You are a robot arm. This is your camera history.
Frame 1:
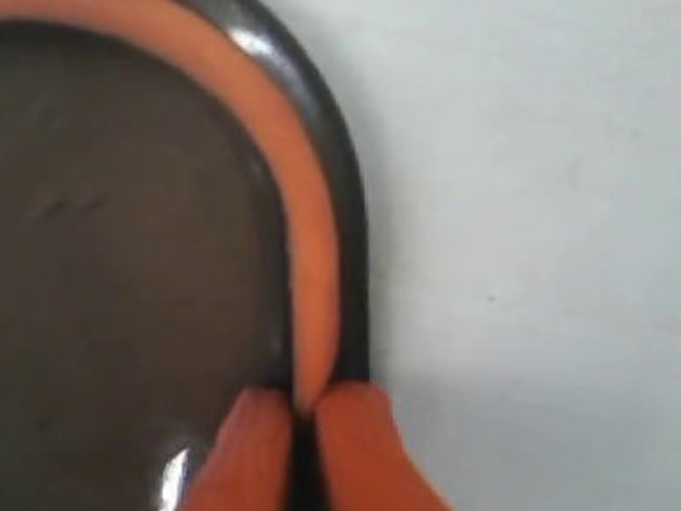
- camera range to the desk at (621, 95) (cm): 12.6
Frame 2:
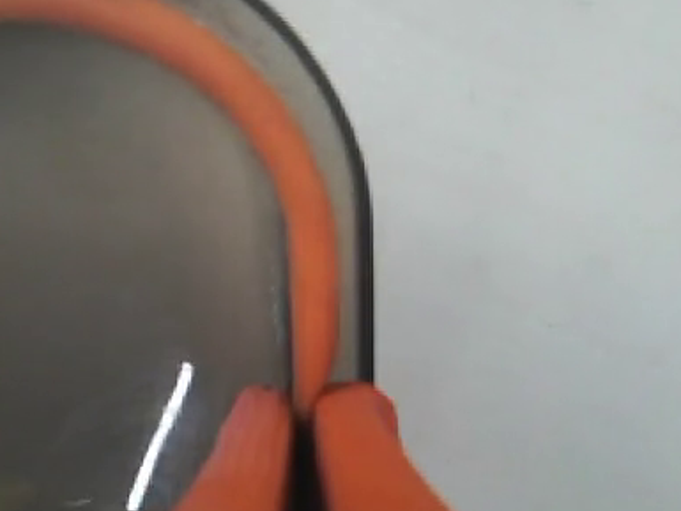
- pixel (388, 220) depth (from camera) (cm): 22.2
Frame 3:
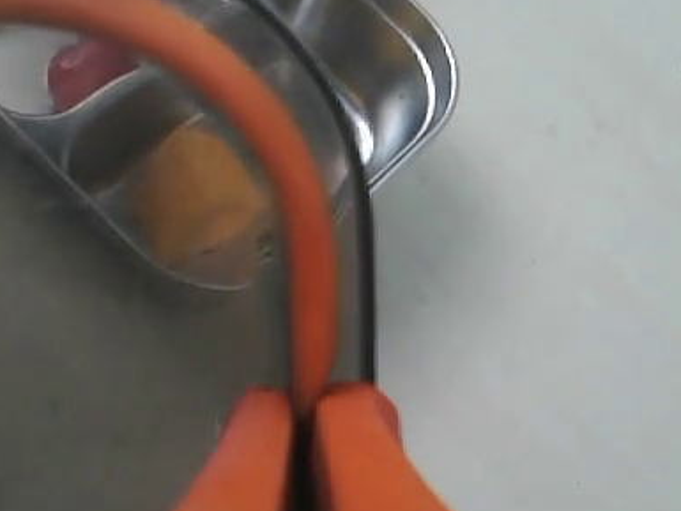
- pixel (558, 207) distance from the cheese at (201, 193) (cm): 17.1
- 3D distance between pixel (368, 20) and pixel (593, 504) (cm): 21.2
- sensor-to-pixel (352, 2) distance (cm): 34.3
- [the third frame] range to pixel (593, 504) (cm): 35.7
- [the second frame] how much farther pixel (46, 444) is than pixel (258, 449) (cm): 10.4
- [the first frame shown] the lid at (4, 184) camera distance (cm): 10.9
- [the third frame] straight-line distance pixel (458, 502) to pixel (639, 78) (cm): 23.2
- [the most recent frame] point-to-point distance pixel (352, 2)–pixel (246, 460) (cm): 27.7
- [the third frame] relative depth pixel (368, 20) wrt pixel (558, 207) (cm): -5.6
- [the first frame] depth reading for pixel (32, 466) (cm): 12.0
